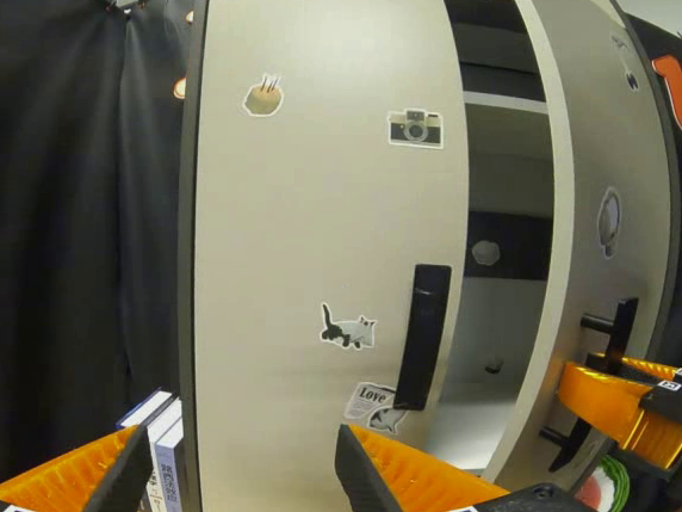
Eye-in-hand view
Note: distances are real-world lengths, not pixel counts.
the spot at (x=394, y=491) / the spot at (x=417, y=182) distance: 27.4 centimeters
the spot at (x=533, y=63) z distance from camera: 48.6 centimeters
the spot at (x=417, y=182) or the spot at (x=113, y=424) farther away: the spot at (x=113, y=424)
